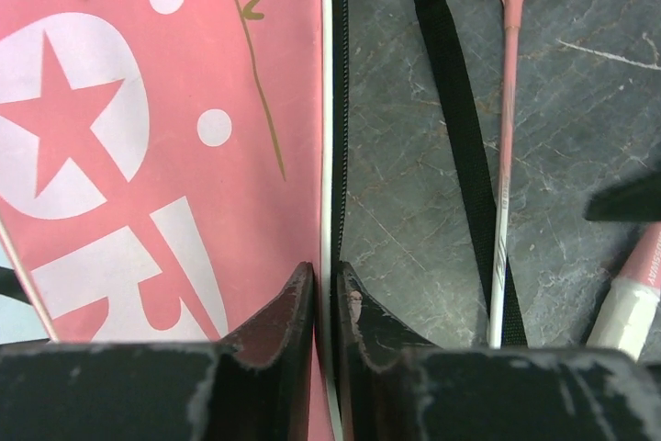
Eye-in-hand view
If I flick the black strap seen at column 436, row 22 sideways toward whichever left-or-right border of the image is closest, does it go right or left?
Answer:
right
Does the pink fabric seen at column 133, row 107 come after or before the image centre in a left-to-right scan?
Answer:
before
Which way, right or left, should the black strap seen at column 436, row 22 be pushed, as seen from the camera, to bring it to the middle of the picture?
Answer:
left
